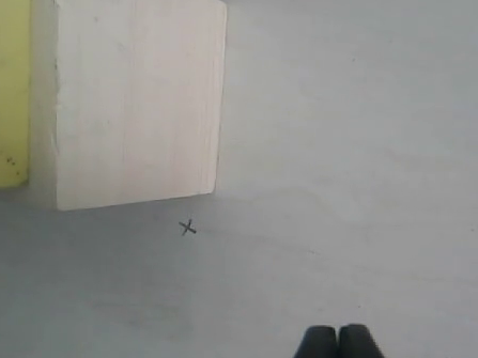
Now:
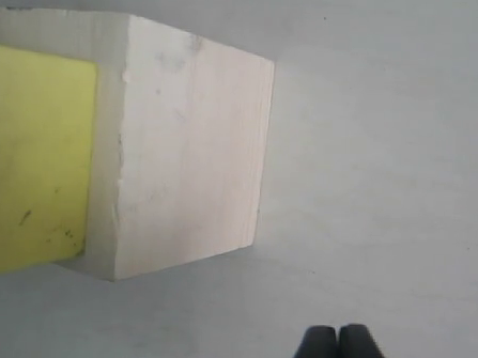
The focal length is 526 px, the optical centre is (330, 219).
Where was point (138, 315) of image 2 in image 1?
[132, 293]
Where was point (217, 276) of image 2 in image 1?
[214, 254]
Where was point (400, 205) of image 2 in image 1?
[404, 185]
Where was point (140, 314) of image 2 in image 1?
[135, 291]
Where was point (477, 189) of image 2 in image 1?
out of view
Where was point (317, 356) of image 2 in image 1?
on the gripper
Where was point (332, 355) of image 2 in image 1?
on the gripper
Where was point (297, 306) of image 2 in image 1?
[295, 286]
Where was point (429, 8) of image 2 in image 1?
out of view
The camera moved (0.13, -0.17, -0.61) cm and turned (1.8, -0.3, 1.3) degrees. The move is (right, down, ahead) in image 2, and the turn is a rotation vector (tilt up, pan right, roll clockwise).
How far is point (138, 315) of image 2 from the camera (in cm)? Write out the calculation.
Match in image 1: (132, 293)
Lens distortion: small
Without the rotation = (132, 293) rotated by (-1.8, 0.3, -1.3) degrees = (136, 314)
Shift in x = 136 - 138 = -2 px, too small to triangulate
Depth by eye ≈ 27.3 cm
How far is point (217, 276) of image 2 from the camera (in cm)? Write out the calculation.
Match in image 1: (214, 254)
Lens distortion: small
Without the rotation = (214, 254) rotated by (-1.8, 0.3, -1.3) degrees = (218, 273)
Shift in y = 273 - 276 = -3 px, too small to triangulate
Depth by eye ≈ 24.9 cm
